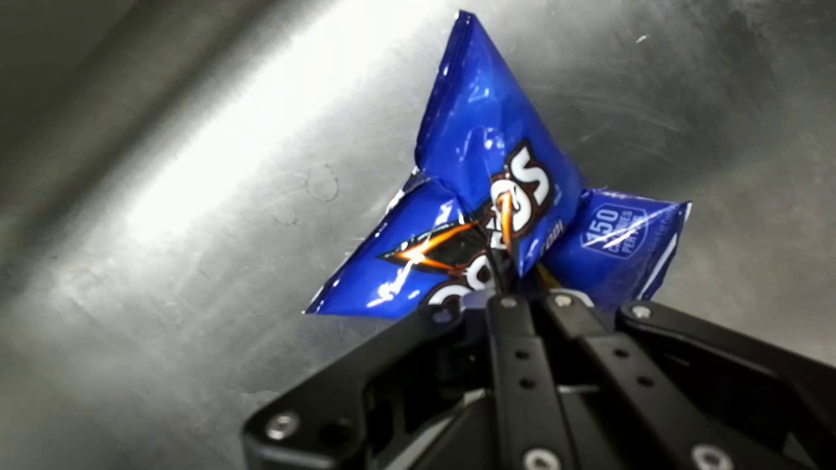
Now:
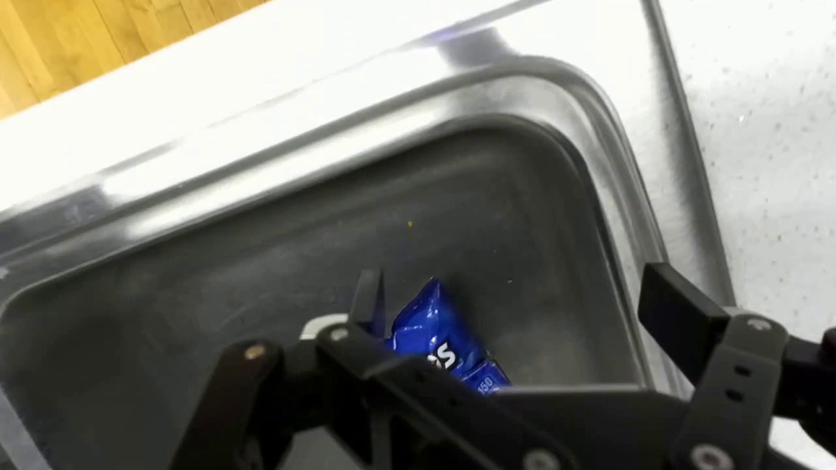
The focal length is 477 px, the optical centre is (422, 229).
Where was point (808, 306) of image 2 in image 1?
out of view
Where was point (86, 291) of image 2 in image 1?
out of view
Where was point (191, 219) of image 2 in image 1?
out of view
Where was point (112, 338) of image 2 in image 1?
out of view
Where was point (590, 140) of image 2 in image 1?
out of view
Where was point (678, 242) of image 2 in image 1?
out of view
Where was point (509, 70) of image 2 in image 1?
out of view
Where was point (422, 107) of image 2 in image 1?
out of view
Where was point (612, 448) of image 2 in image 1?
on the gripper
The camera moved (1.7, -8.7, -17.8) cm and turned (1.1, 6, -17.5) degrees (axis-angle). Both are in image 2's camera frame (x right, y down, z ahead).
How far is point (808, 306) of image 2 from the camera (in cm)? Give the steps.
Same point in image 1: out of view, so can't triangulate
Depth by eye ≈ 24.3 cm
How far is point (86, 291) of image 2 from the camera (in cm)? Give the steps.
Same point in image 1: out of view, so can't triangulate
Depth by eye ≈ 33.6 cm
